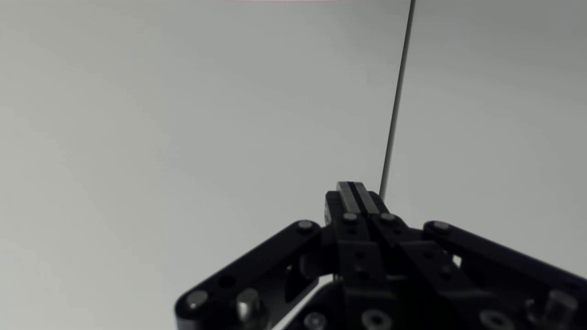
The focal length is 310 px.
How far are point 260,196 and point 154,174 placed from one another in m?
0.109

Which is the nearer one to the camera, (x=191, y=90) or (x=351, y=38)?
(x=191, y=90)

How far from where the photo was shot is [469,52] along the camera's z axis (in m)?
0.351

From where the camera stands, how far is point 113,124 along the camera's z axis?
31.5 centimetres

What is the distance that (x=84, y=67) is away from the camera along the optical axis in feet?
1.022

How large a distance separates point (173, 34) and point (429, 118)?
11.21 inches

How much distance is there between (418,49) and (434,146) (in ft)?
0.371

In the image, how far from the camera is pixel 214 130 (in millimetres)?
324

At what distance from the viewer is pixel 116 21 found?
0.316 m

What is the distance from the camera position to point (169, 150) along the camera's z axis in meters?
0.318

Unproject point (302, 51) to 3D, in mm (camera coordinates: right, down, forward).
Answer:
(16, -131, 362)

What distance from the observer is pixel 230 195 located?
12.51 inches

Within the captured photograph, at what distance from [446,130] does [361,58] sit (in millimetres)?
124

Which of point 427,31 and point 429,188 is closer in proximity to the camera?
point 429,188

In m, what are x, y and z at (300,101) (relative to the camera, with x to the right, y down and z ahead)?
(0.012, -0.070, 0.344)

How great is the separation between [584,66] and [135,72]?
0.484 metres

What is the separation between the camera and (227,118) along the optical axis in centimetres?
32.8

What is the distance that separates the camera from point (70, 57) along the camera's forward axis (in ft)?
1.017

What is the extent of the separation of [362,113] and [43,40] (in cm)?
33.0

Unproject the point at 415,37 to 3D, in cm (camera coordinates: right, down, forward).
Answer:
(14.3, -14.4, 35.6)
